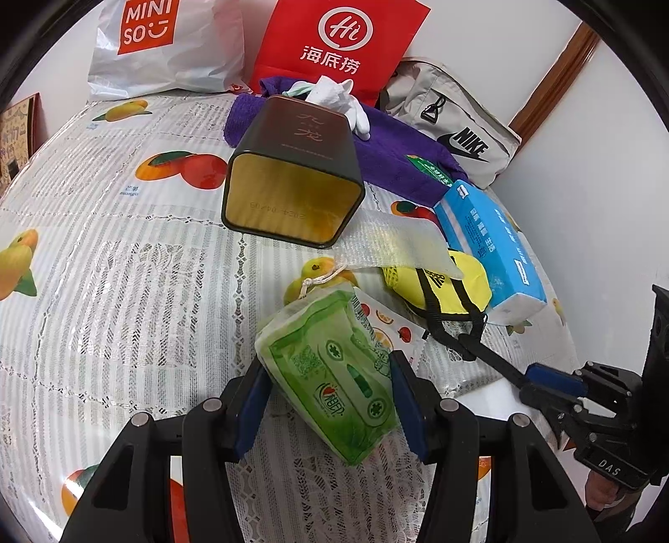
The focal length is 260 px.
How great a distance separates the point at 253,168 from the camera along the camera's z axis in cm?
12.5

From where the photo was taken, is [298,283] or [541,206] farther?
[541,206]

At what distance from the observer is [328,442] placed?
0.097 meters

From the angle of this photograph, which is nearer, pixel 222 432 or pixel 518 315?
pixel 222 432

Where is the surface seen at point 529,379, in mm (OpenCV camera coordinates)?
(146, 65, 138)

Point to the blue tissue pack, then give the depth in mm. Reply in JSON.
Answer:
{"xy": [489, 247], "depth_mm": 209}

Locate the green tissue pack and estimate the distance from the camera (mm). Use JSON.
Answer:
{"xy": [330, 368], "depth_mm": 101}

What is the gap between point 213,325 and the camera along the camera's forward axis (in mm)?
125

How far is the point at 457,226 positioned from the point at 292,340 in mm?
239

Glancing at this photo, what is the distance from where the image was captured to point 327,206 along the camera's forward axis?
15.1 centimetres

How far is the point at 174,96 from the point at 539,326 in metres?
0.619

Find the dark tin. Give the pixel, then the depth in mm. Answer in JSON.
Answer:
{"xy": [293, 188], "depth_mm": 139}

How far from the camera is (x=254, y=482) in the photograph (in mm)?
91

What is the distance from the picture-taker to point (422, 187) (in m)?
0.269

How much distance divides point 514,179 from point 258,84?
751mm

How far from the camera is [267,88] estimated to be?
243mm

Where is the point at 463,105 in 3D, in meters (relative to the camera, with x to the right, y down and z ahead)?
(0.255, -0.354, 0.348)

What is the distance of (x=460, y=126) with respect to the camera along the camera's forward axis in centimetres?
37.2

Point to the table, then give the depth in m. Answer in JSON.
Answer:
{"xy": [126, 259], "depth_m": 0.119}

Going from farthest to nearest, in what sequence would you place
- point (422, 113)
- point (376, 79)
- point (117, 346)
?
point (422, 113), point (376, 79), point (117, 346)

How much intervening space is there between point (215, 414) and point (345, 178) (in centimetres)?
13.0
